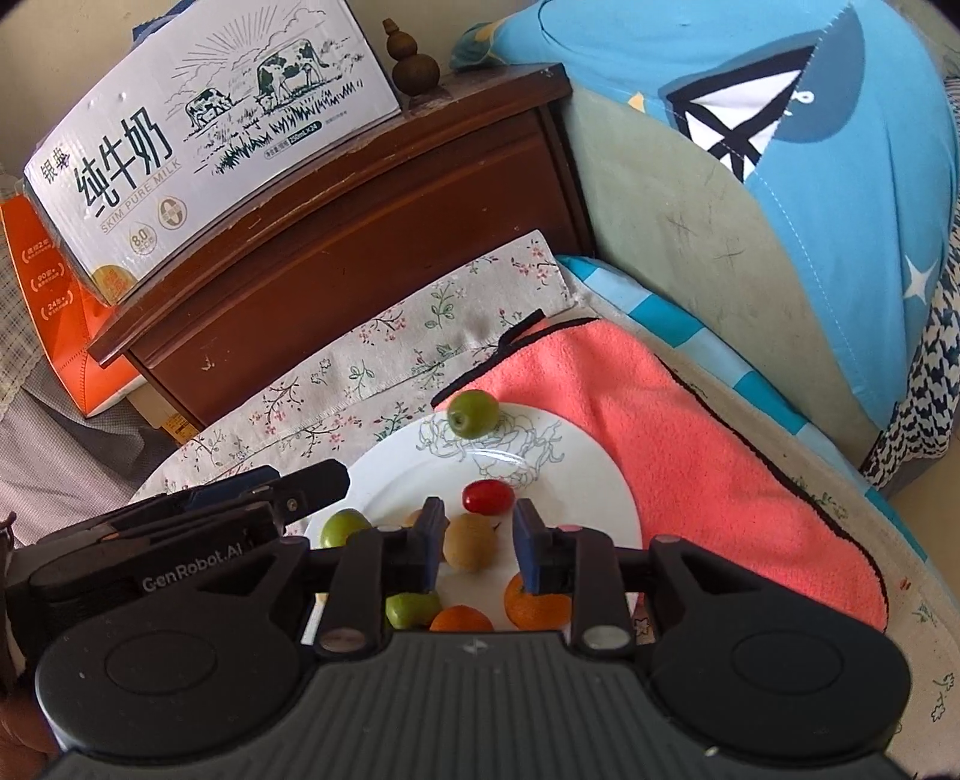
(1) To reach the small orange at <455, 618>, which vertical direction in the picture must the pink towel at <698, 483> travel?
Solution: down
(2) Hey, in this wrist-cam shot, is the small orange at <455, 618> down or up from the green fruit at <471, 413>?
Solution: down
(3) For the pink towel at <698, 483>, the stationary target, which direction must the green fruit at <471, 413> be moved horizontally in the image?
Solution: right
